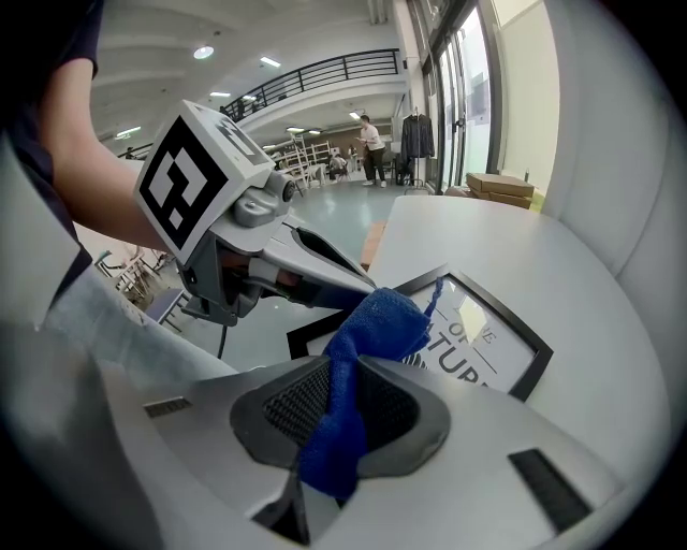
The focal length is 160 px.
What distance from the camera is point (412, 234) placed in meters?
0.280

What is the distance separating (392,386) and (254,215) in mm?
115

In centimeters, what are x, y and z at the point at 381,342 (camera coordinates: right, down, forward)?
(2.7, 4.7, 10.8)

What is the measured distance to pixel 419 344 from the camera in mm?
111

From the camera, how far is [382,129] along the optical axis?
11.352ft

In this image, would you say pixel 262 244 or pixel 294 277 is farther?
pixel 294 277

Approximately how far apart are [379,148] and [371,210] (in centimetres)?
193.3

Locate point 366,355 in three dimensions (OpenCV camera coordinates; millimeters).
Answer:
(16, 56, 108)

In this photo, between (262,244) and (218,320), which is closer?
(262,244)

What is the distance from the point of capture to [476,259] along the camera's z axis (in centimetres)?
20.3

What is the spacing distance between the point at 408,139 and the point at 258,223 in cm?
339.7

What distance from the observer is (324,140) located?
4107 millimetres

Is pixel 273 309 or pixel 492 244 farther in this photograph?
pixel 273 309

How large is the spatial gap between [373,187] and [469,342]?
4204mm

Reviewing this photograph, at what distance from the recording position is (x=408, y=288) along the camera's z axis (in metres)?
0.168

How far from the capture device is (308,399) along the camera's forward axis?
7.6 centimetres

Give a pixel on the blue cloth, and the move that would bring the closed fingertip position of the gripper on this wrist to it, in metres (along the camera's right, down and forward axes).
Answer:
(370, 323), offset (0.026, -0.019, 0.004)

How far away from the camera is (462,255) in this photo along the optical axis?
21.5 cm
